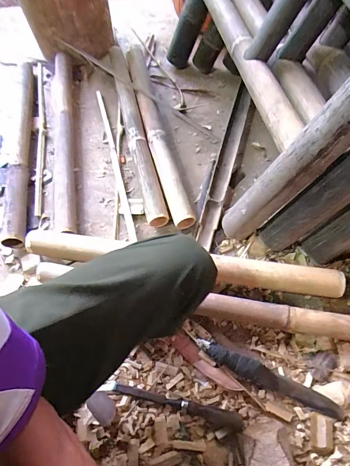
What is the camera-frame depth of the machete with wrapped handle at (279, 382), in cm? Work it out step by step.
Edges: (197, 342), (344, 419)
Actual size parallel to the image plane ≈ 31.0 cm
Apparent size = √((344 - 197)² + (419 - 342)²) = 166 px
Focal length ≈ 320 px
Distance from the camera = focal length · actual size / apparent size = 320 · 31.0 / 166 = 59.8 cm
